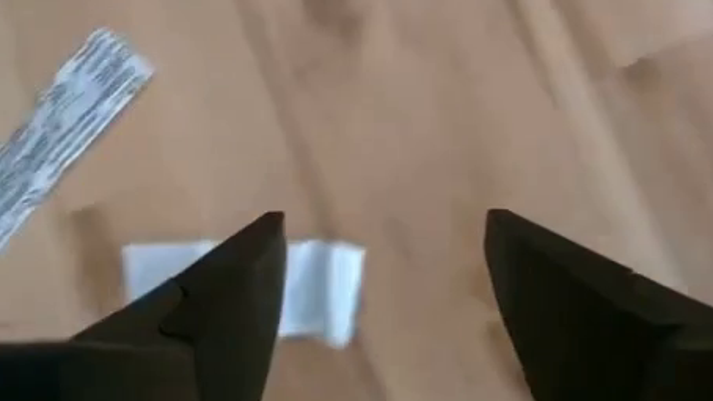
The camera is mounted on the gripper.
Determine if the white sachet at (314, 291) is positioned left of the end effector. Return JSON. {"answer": true}
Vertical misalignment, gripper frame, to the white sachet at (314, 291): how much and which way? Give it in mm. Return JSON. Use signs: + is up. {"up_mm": -41}
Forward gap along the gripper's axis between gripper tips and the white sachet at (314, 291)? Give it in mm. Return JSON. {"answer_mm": 34}
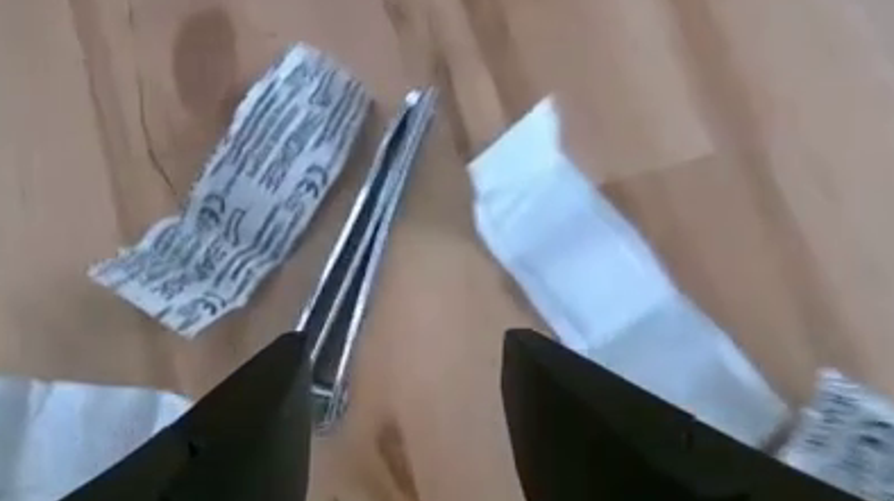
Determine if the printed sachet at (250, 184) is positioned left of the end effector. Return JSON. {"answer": true}
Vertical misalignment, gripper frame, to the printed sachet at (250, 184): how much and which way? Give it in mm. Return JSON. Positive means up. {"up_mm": 7}
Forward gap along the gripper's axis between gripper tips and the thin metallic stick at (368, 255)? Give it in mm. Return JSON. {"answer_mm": 56}
